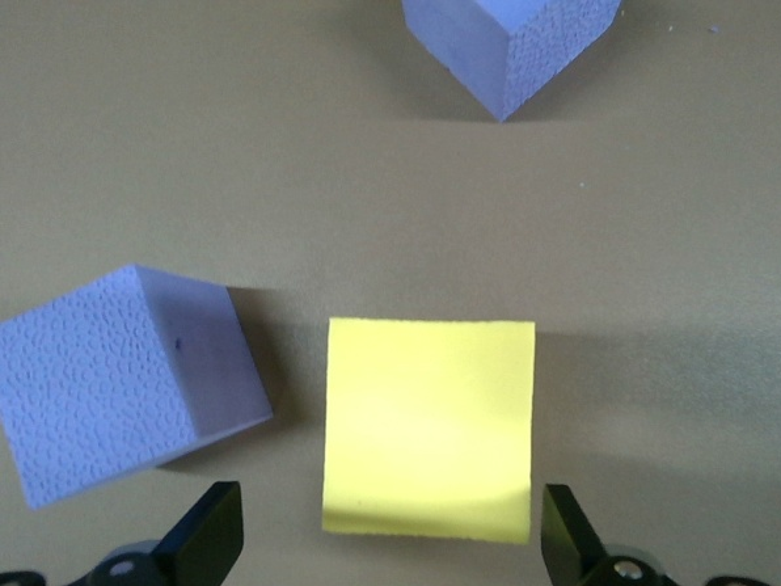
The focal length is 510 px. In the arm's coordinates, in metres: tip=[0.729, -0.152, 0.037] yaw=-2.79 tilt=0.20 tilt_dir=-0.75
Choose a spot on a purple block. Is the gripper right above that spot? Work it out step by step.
Purple block: at (126, 382)
Going straight down, the gripper lands at: (391, 512)
Gap right in the image ≈ -0.080 m
Gap up in the image ≈ 0.043 m
Image right, in the arm's axes = (cos(yaw), sin(yaw)) = (cos(-2.79), sin(-2.79)) = (-0.939, -0.344)
Image up, in the arm's axes = (-sin(yaw), cos(yaw)) = (0.344, -0.939)
Move = gap right × image right + gap up × image up = -0.080 × (-0.939, -0.344) + 0.043 × (0.344, -0.939) = (0.090, -0.013) m
Target = tip + move = (0.729, -0.152) + (0.090, -0.013) = (0.819, -0.165) m
Distance to move = √(0.090² + (-0.013)²) = 0.091 m
Lined up (within 0.02 m)? 0.091 ≥ 0.02, so no
